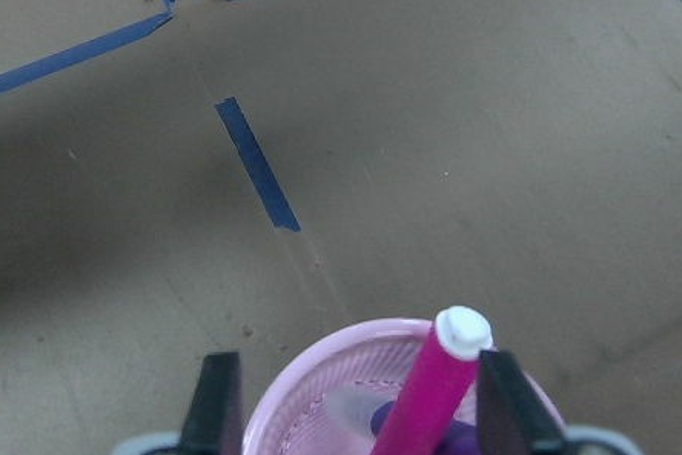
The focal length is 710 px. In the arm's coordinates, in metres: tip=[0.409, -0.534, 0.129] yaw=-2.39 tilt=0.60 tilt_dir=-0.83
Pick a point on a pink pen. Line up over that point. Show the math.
Pink pen: pixel (441, 378)
Spot straight below the gripper: (345, 431)
Error right in the picture: about 0.022 m
Error up in the picture: about 0.006 m
Picture right, in the arm's axes = (cos(yaw), sin(yaw)) = (cos(-2.39), sin(-2.39)) = (-0.731, -0.683)
Picture up, in the arm's axes = (-sin(yaw), cos(yaw)) = (0.683, -0.731)
Move = error right * picture right + error up * picture up = 0.022 * (-0.731, -0.683) + 0.006 * (0.683, -0.731) = (-0.012, -0.019) m
Goal = tip + move = (0.409, -0.534) + (-0.012, -0.019) = (0.397, -0.553) m
Distance to move = sqrt((-0.012)^2 + (-0.019)^2) = 0.022 m
Lined up to begin with (within 0.02 m)? 0.022 >= 0.02, so no
